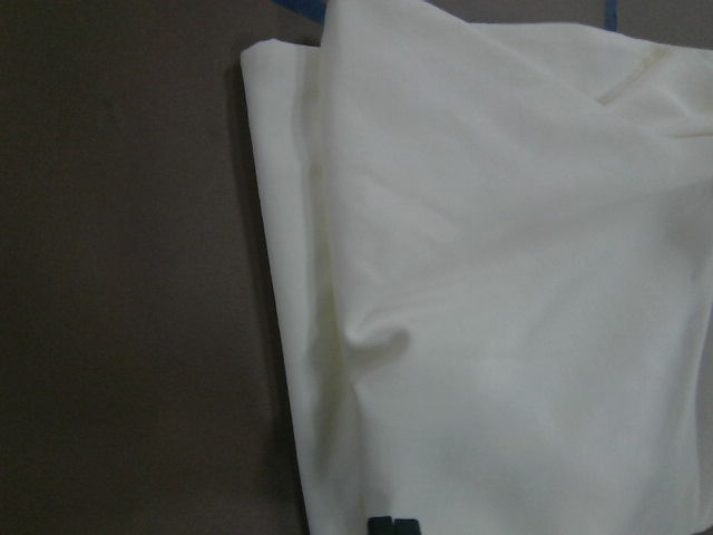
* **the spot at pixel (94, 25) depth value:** 17 centimeters.
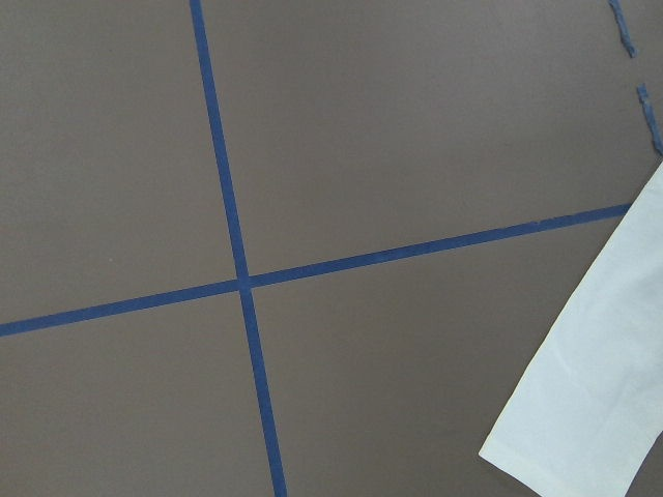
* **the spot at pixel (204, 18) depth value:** 45 centimeters.
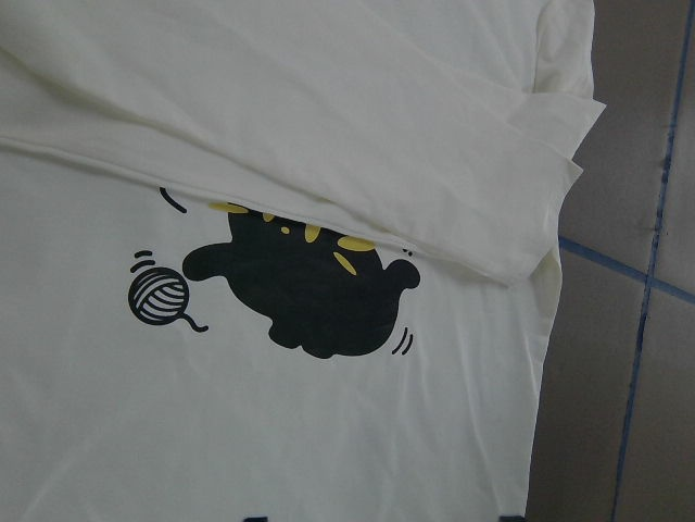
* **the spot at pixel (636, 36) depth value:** 52 centimeters.
